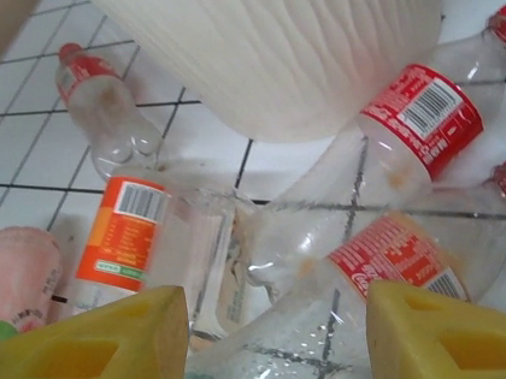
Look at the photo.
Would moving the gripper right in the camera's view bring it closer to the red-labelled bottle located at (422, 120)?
Yes
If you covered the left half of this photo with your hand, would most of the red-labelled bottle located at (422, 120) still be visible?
Yes
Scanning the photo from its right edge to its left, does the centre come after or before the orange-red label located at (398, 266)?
After
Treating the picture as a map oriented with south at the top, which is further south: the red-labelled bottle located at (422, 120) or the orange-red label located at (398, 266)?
The red-labelled bottle
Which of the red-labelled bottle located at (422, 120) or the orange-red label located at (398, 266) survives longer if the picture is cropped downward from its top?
The orange-red label
